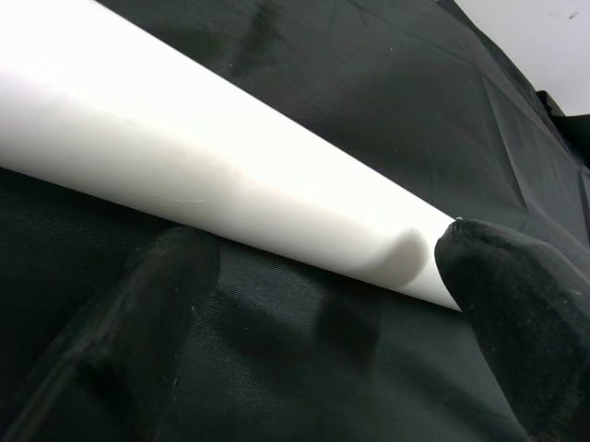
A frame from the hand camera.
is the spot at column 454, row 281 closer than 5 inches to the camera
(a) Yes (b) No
(a)
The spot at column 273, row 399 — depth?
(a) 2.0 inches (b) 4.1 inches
(b)
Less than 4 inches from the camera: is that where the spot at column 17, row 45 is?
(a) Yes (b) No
(a)
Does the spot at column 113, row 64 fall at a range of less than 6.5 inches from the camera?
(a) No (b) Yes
(b)
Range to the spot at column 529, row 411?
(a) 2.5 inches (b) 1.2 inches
(a)
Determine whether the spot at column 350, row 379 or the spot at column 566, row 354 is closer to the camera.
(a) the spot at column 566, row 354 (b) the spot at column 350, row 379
(a)
